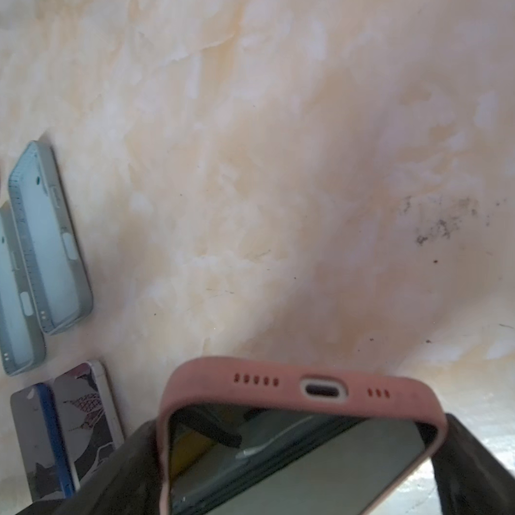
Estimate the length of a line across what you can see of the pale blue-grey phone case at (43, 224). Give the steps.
Actual span ~ 15.6 cm
Edges: (24, 152), (70, 326)
Span in pixels = sqrt((70 - 24)**2 + (326 - 152)**2) = 180 px
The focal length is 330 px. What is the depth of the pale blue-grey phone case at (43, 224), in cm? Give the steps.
Distance from the camera = focal length * actual span / span in pixels = 330 * 15.6 / 180 = 28.6 cm
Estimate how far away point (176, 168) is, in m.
0.209
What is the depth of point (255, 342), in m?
0.184
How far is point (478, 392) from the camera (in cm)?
12.9
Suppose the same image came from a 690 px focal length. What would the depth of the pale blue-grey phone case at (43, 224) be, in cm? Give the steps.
Distance from the camera = focal length * actual span / span in pixels = 690 * 15.6 / 180 = 59.8 cm
